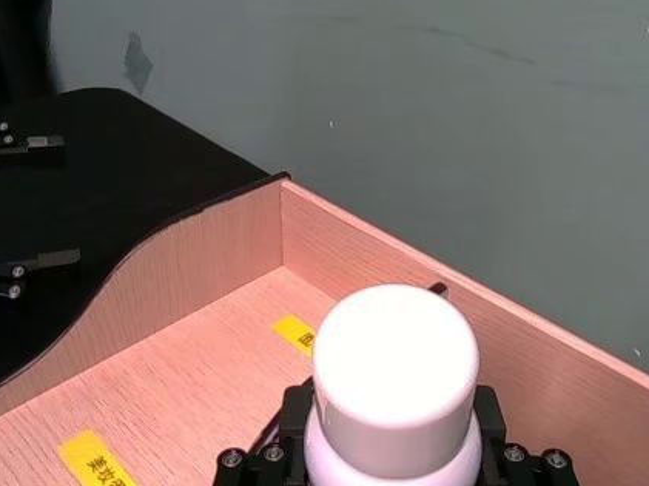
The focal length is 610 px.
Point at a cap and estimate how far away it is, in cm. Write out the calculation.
Location: (393, 346)
Endpoints: (396, 284), (396, 477)
Apparent size = 477 - 284 = 193 px
Actual size: about 4.0 cm
Distance = focal length * actual size / apparent size = 610 * 4.0 / 193 = 12.6 cm
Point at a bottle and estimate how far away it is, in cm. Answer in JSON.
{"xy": [390, 442], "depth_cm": 11.4}
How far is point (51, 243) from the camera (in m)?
0.488
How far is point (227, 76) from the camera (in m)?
0.604
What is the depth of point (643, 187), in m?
0.349
